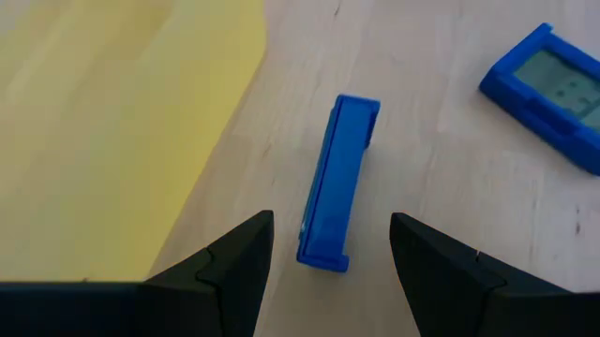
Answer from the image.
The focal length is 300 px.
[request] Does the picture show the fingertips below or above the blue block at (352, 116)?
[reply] below
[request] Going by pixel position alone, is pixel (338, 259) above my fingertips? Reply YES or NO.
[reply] NO
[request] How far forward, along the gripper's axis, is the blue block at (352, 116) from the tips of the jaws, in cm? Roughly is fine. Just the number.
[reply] 2
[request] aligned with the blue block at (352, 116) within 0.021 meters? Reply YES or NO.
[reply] NO
